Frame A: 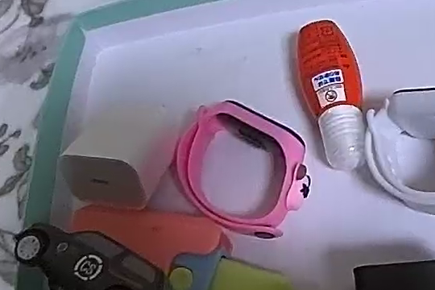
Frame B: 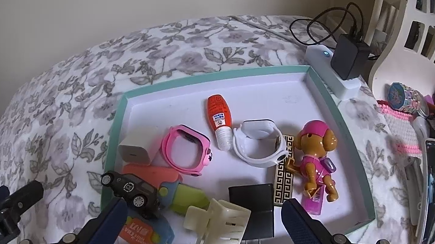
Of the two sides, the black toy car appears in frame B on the left.
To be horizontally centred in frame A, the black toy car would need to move right.
